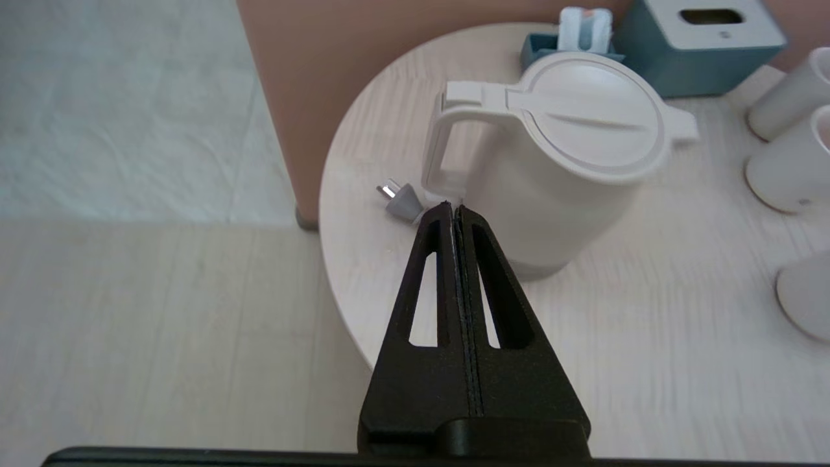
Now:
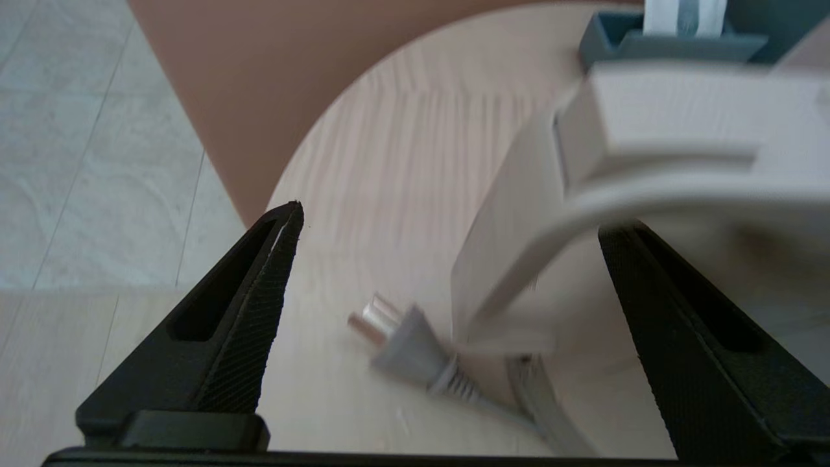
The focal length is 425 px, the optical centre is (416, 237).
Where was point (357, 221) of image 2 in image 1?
[381, 147]
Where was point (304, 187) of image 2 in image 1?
[354, 127]
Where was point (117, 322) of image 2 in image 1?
[181, 246]
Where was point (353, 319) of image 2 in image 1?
[377, 188]
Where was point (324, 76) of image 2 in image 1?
[359, 62]
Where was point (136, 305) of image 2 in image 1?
[195, 235]
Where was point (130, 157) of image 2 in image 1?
[187, 116]
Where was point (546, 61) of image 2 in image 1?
[499, 61]
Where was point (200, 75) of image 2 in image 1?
[275, 58]
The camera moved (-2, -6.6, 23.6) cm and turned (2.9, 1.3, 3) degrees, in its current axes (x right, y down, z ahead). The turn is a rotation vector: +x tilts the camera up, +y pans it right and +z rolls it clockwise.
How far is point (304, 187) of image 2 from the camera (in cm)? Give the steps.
Match in image 1: (354, 127)
Lens distortion: small
With the camera's turn undone = (354, 127) rotated by (-2.9, -1.3, -3) degrees = (340, 153)
Disparity in x = 340 - 304 = 36 px
Pixels from centre = 340 - 416 = -76 px
Depth = (focal length × move right - pixels from centre × move ahead) / disparity = (425 × (-2) - (-76) × 23.6) / 36 = (-850 - (-1793.6)) / 36 = 943.6 / 36 = 26.2 cm
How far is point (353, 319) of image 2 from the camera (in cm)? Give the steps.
Match in image 1: (377, 188)
Lens distortion: small
With the camera's turn undone = (377, 188) rotated by (-2.9, -1.3, -3) degrees = (366, 212)
Disparity in y = 212 - 319 = -107 px
Pixels from centre = 212 - 237 = -25 px
Depth = (focal length × move down - pixels from centre × move ahead) / disparity = (425 × (-6.6) - (-25) × 23.6) / (-107) = (-2805 - (-590)) / (-107) = -2215 / (-107) = 20.7 cm
